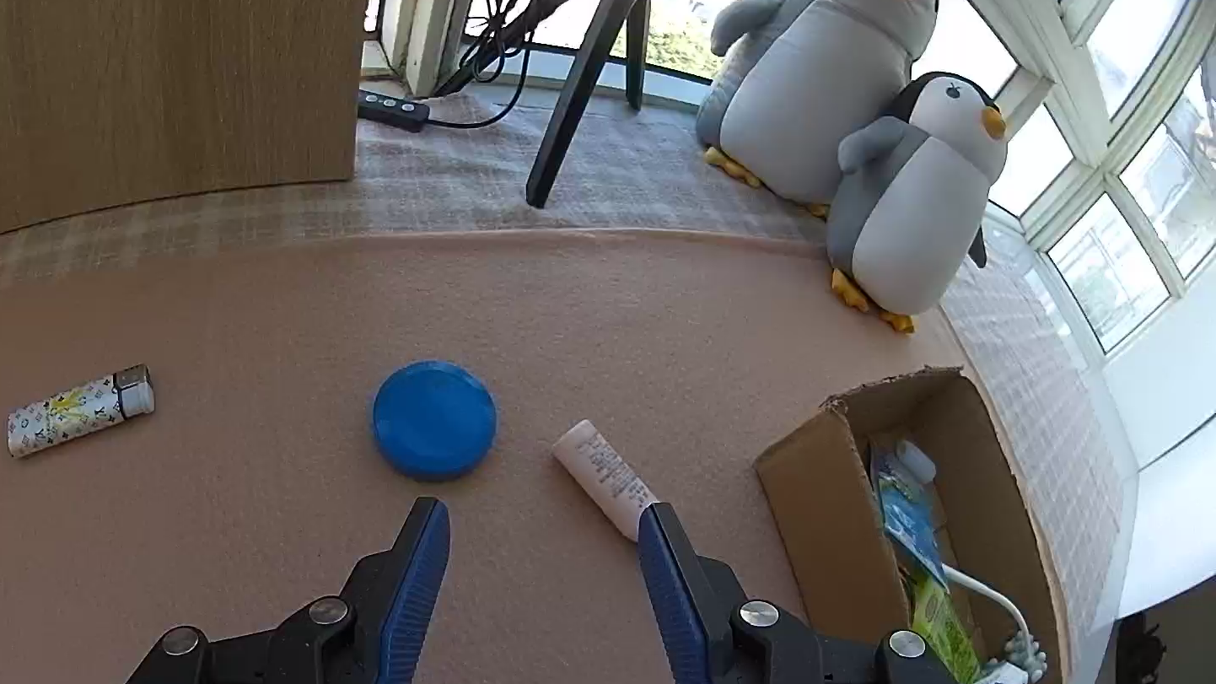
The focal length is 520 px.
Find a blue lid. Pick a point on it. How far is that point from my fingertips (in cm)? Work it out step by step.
Where the fingertips would meet: at (543, 510), depth: about 13.1 cm
Blue lid: at (431, 413), depth: about 20.2 cm
Forward = object depth - fingertip depth = 20.2 - 13.1 = 7.1 cm
Right of the fingertips: about -4.4 cm
Down from the fingertips: about -1.9 cm
Distance = sqrt(forward^2 + right^2 + down^2) = sqrt(7.1^2 + (-4.4)^2 + (-1.9)^2) = 8.6 cm
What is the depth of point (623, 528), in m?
0.203
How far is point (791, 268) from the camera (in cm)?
35.7
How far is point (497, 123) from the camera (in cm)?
34.6
